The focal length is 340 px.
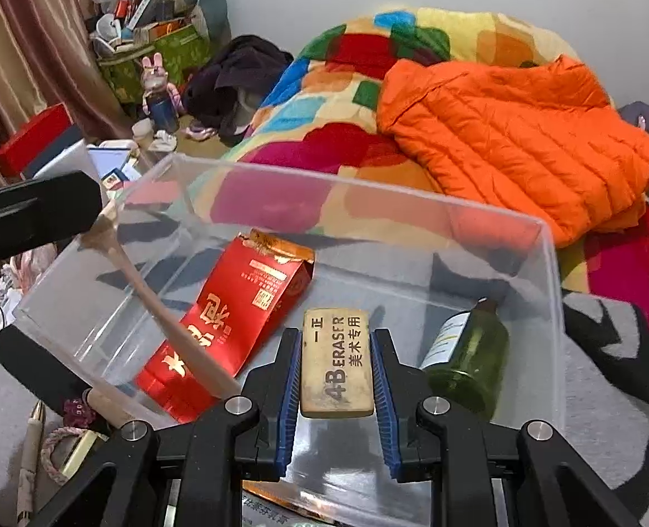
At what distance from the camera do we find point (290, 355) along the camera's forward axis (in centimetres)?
10.4

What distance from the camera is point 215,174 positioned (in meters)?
0.23

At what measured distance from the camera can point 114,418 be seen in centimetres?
15.6

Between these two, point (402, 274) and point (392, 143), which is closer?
point (402, 274)

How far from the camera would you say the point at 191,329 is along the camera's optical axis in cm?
20.2

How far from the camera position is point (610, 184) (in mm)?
302

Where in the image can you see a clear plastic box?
(552,276)

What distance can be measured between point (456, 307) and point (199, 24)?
5.913 ft

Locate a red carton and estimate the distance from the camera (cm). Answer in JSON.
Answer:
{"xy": [227, 326], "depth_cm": 20.1}

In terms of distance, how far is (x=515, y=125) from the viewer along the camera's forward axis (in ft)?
1.26

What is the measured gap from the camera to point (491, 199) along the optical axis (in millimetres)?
348

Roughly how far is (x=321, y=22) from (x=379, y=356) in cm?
175.5

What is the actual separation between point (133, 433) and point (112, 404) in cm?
13.0

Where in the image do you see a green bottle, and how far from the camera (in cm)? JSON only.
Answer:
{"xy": [472, 360], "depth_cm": 13.2}

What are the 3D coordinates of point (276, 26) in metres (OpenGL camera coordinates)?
(-0.254, 1.207, -1.445)

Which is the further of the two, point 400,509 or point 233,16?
point 233,16

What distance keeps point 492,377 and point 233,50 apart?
1.07m

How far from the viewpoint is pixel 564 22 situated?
3.145 ft

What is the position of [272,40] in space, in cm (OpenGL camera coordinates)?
(-28.0, 116.2, -151.3)

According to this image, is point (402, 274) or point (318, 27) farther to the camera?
point (318, 27)

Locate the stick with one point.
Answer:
[154,298]
